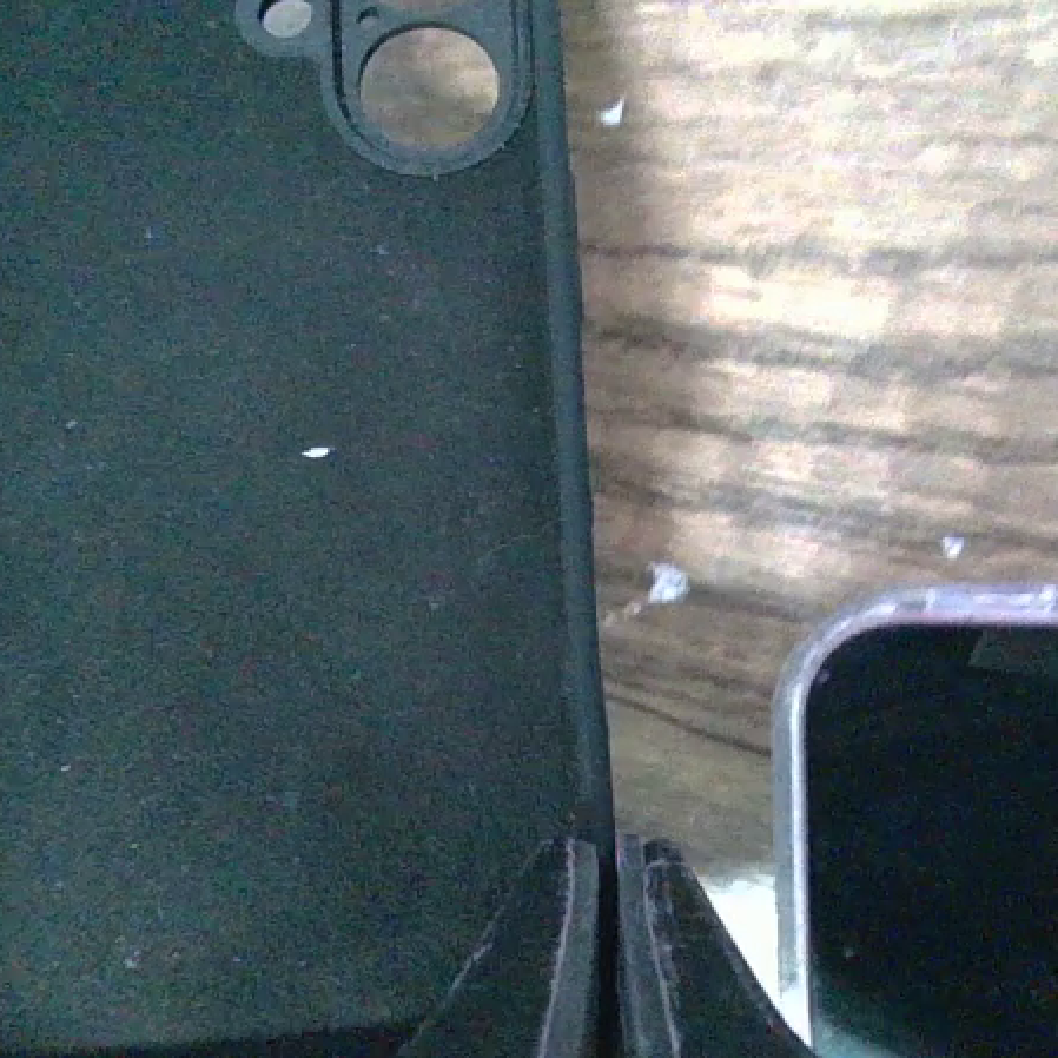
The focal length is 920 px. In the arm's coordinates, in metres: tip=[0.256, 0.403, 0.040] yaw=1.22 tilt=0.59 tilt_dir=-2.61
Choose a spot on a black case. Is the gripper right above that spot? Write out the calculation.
Black case: pixel (232, 708)
Going straight down, the gripper lands at: (689, 827)
Gap right in the picture ≈ -0.044 m
Gap up in the picture ≈ 0.017 m
Picture right, in the arm's axes = (cos(yaw), sin(yaw)) = (cos(1.22), sin(1.22)) = (0.344, 0.939)
Picture up, in the arm's axes = (-sin(yaw), cos(yaw)) = (-0.939, 0.344)
Move = gap right × picture right + gap up × picture up = -0.044 × (0.344, 0.939) + 0.017 × (-0.939, 0.344) = (-0.031, -0.035) m
Goal = tip + move = (0.256, 0.403) + (-0.031, -0.035) = (0.225, 0.368) m
Distance to move = √((-0.031)² + (-0.035)²) = 0.047 m
Lined up (within 0.02 m)? 0.047 ≥ 0.02, so no
